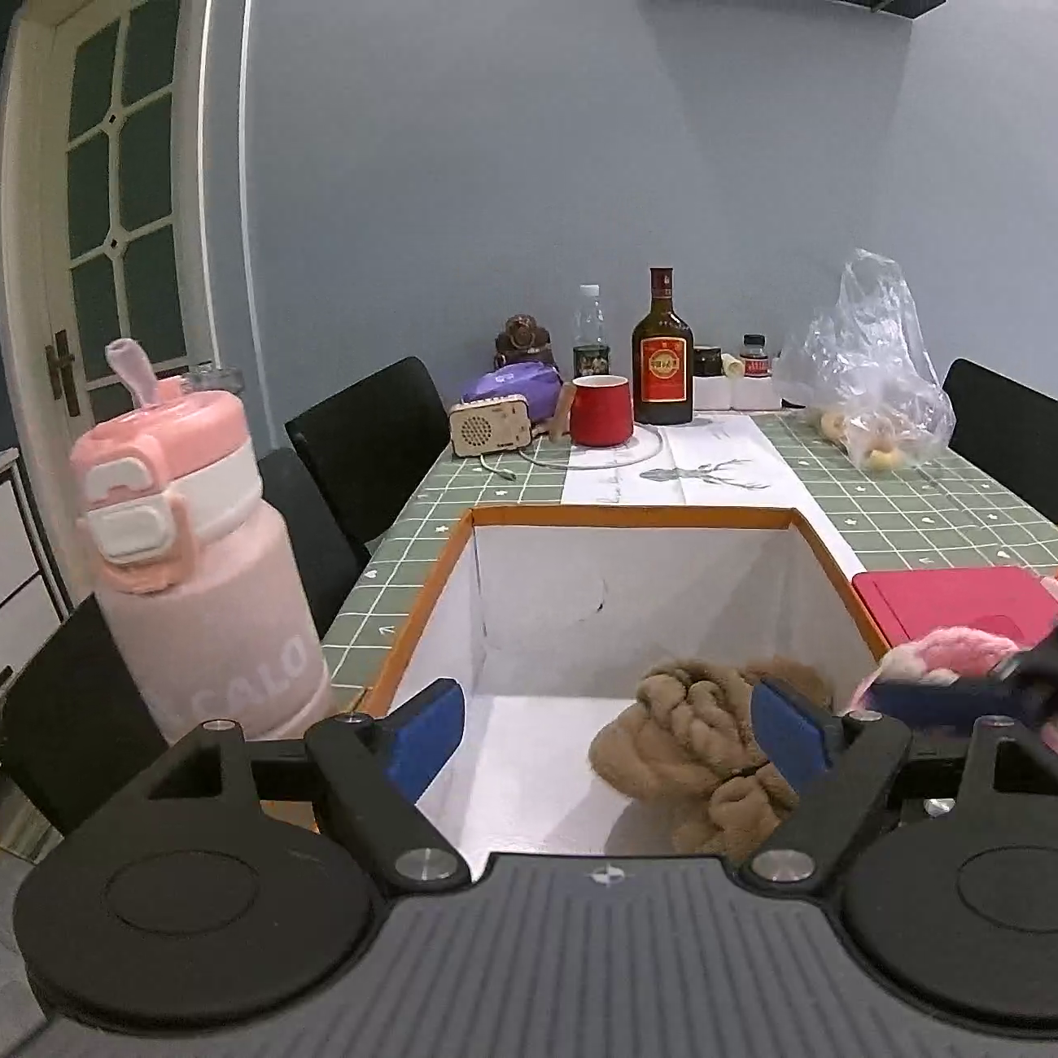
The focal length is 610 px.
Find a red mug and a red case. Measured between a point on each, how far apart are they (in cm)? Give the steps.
Red mug: pixel (601, 420), depth ≈ 82.3 cm
Red case: pixel (1003, 601), depth ≈ 26.3 cm
Difference across the image ≈ 29.3 cm
Depth difference = 82.3 - 26.3 = 56.0 cm
Total distance = √(difference across the image² + depth difference²) = √(29.3² + 56.0²) = 63.2 cm
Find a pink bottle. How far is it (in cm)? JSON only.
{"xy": [198, 592], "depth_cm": 14.6}
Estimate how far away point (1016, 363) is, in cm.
108.5
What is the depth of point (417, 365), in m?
0.909
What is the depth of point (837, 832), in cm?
6.6
